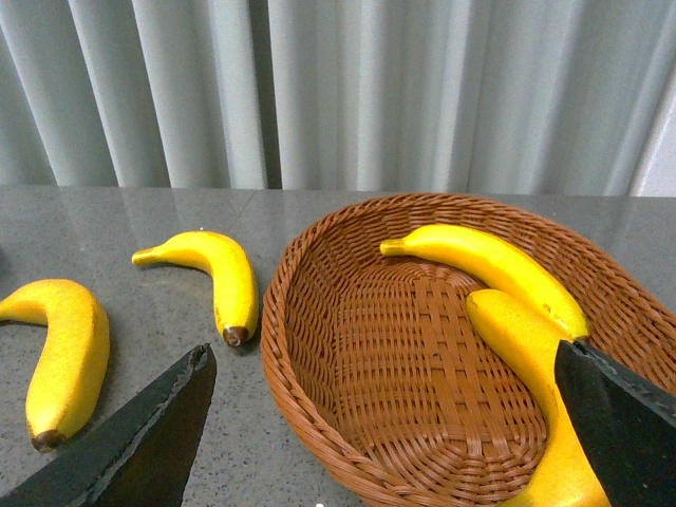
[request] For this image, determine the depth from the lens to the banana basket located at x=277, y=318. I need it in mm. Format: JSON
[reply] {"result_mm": 264}
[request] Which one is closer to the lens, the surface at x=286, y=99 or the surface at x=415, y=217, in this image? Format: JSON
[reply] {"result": "surface at x=415, y=217"}
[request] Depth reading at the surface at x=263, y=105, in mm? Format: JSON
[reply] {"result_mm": 599}
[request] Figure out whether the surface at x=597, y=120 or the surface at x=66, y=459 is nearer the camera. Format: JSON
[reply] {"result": "surface at x=66, y=459"}
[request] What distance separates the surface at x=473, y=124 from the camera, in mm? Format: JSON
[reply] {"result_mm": 610}
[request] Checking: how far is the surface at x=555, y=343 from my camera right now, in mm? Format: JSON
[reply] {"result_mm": 268}
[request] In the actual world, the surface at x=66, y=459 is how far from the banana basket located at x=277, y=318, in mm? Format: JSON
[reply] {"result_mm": 201}
